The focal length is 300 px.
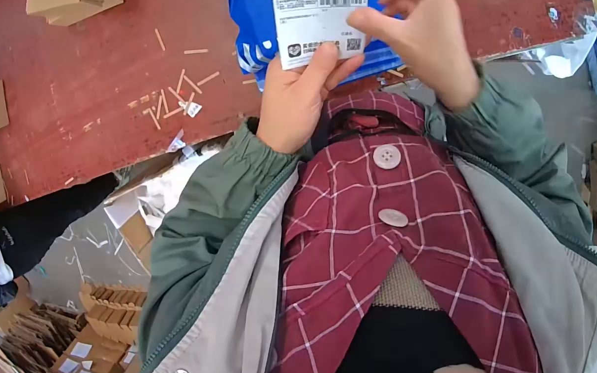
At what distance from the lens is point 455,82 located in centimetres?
21.3

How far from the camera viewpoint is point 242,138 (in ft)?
0.957

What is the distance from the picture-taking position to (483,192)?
219 millimetres

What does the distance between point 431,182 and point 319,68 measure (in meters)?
0.135

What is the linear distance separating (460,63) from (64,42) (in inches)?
31.34

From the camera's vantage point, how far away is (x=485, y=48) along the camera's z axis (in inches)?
17.72

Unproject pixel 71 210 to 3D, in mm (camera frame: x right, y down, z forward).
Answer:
(-1089, 155, 1175)

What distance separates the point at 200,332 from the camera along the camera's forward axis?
0.185 metres

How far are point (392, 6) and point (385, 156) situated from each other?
14.5 centimetres

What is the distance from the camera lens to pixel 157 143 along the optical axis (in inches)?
22.43

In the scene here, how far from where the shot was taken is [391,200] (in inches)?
9.59

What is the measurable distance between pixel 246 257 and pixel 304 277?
0.043 metres

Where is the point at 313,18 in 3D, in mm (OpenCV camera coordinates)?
(15, -138, 223)

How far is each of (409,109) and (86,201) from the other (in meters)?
1.510

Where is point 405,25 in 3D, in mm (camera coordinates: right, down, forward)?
(85, -119, 198)

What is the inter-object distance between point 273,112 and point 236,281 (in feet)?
0.498

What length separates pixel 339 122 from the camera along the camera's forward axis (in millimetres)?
414

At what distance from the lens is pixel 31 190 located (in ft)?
2.329
